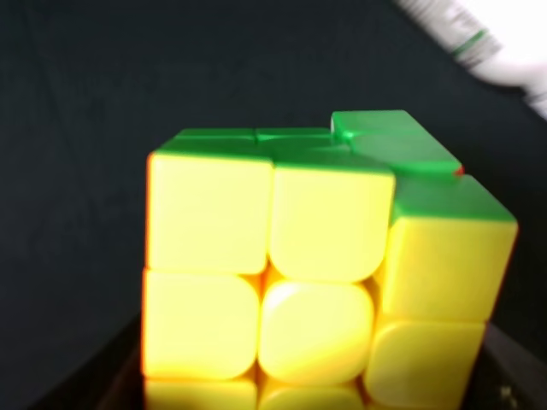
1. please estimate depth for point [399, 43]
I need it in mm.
279 millimetres
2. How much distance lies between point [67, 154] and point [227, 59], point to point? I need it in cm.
9.8 centimetres
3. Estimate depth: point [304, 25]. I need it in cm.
27.7 centimetres
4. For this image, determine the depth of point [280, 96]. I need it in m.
0.278 metres
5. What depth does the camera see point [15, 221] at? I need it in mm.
277 millimetres
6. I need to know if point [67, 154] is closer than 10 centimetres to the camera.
no
